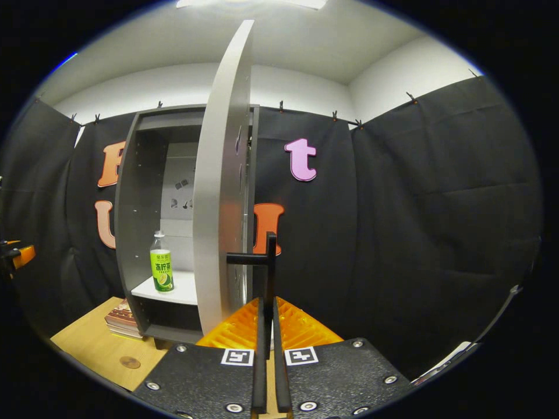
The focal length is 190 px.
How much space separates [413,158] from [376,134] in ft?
1.317

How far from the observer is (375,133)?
107.4 centimetres

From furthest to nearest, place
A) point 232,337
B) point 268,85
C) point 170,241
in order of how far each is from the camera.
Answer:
1. point 268,85
2. point 170,241
3. point 232,337

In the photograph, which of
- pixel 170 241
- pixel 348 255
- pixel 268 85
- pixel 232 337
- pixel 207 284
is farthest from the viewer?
pixel 268 85

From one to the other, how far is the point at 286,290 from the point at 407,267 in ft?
2.310

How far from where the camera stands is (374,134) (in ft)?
3.533

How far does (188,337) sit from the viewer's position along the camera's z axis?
0.468 meters

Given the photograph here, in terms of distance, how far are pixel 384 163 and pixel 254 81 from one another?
1.617 meters

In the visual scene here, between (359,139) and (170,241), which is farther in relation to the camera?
(359,139)

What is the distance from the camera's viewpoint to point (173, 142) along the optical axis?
707mm

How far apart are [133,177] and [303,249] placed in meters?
0.946

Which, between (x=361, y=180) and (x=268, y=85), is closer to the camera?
(x=361, y=180)

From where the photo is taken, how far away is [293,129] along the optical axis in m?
1.127

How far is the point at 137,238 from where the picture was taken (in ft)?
1.606

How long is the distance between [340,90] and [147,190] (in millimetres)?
2508

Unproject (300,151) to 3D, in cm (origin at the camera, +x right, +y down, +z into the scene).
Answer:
(13.3, -40.8, 110.6)

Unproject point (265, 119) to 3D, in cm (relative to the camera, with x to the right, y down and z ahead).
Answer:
(-8.1, -66.7, 108.9)

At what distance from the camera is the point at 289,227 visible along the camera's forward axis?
1.053 m

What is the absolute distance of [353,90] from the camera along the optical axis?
6.106 feet

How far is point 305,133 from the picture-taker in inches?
45.07

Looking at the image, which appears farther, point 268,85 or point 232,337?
point 268,85

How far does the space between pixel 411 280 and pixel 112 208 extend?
1.733 metres

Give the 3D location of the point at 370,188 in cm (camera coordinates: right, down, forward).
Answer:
(59.3, -15.3, 110.5)
